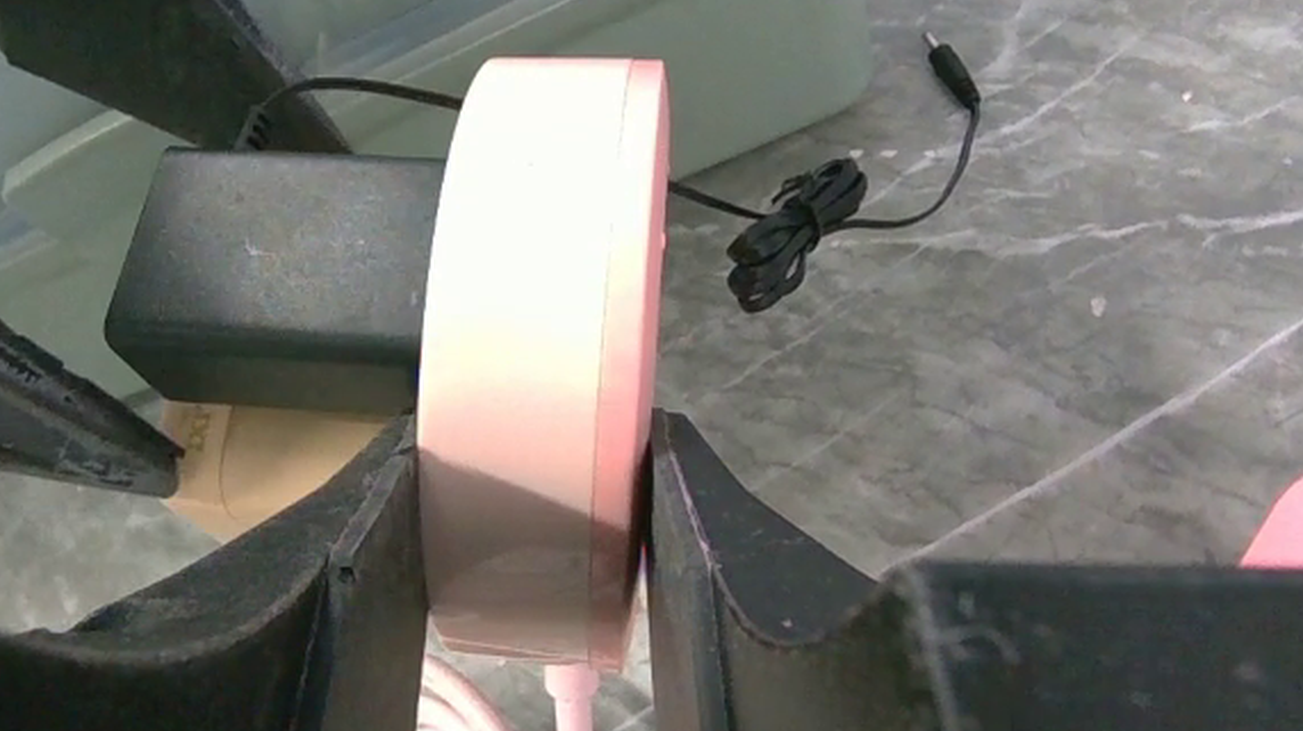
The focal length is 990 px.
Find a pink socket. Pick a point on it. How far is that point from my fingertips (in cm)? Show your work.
Where the fingertips would meet: pixel (548, 434), depth ~ 14.9 cm
Pink socket: pixel (545, 263), depth ~ 12.3 cm
Ahead = object depth - fingertip depth = 12.3 - 14.9 = -2.6 cm
Right of the fingertips ~ 0.1 cm
Down from the fingertips ~ -2.4 cm
Straight-line distance = sqrt(ahead**2 + right**2 + down**2) = sqrt((-2.6)**2 + 0.1**2 + (-2.4)**2) = 3.5 cm
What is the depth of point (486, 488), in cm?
12.4
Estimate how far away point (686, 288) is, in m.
0.335
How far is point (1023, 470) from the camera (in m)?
0.261
